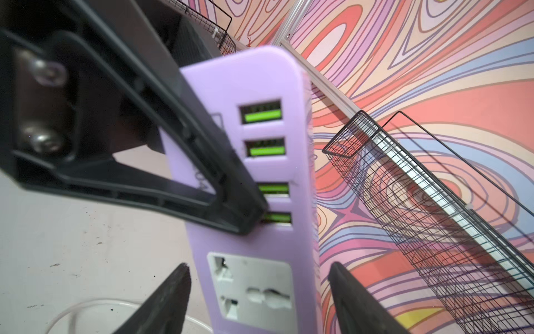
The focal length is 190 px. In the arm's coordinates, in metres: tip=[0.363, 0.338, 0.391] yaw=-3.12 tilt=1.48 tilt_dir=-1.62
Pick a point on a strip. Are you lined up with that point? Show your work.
Strip: at (254, 115)
Going straight down, the gripper lands: below the image
Gap right in the image ≈ -0.046 m
Gap up in the image ≈ 0.004 m
Image right, in the arm's axes = (cos(yaw), sin(yaw)) = (cos(-3.12), sin(-3.12)) = (-1.000, -0.022)
Image up, in the arm's axes = (-sin(yaw), cos(yaw)) = (0.022, -1.000)
Move = gap right × image right + gap up × image up = -0.046 × (-1.000, -0.022) + 0.004 × (0.022, -1.000) = (0.046, -0.003) m
Goal = tip + move = (0.363, 0.338) + (0.046, -0.003) = (0.409, 0.335) m
Length of the move = √(0.046² + (-0.003)²) = 0.046 m
Lined up (within 0.02 m)? 0.046 ≥ 0.02, so no
